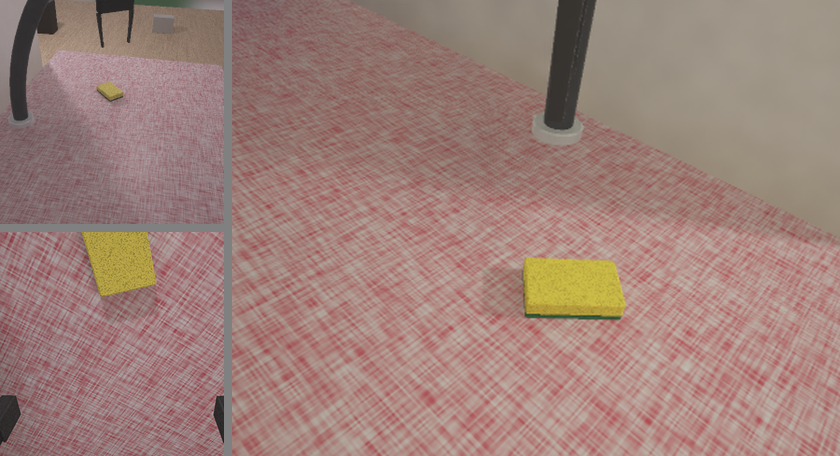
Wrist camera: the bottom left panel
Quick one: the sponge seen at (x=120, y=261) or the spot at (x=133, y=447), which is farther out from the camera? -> spot at (x=133, y=447)
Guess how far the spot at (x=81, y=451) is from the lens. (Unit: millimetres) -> 497
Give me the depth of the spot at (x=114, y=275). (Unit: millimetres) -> 320
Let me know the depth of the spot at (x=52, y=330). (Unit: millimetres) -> 386
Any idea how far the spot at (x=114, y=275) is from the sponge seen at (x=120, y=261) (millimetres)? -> 18
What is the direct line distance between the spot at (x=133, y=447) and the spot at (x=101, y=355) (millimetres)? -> 199
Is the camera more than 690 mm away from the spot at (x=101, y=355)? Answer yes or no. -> No
